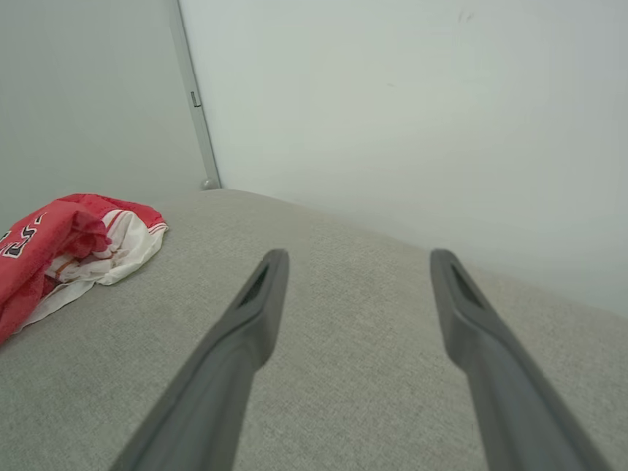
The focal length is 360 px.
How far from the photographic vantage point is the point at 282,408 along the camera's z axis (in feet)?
0.782

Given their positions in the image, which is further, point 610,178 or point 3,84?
point 3,84

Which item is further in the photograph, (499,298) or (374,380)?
(499,298)

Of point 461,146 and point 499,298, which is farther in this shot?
point 461,146

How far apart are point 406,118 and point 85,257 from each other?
1.510 ft

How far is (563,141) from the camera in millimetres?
407

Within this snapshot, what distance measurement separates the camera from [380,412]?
0.227 meters

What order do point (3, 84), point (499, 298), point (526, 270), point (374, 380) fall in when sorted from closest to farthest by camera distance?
point (374, 380) < point (499, 298) < point (526, 270) < point (3, 84)

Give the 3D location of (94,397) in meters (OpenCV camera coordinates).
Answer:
(-0.156, 0.115, 0.265)

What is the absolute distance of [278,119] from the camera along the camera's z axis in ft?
2.478

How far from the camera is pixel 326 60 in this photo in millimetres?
615

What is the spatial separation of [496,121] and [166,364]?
0.470 m

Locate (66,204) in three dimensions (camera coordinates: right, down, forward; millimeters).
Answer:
(-257, -33, 396)

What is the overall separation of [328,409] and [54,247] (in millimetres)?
297

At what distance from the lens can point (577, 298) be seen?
459 millimetres

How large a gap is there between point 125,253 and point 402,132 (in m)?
0.423

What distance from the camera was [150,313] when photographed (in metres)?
0.339

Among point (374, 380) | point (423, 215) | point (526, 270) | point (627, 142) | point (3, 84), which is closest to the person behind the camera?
point (374, 380)

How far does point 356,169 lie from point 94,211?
0.410 metres

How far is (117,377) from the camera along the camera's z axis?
27.9cm

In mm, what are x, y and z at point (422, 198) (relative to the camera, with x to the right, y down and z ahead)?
(181, -63, 581)

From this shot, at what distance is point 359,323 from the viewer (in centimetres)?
30.2

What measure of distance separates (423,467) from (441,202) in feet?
1.421
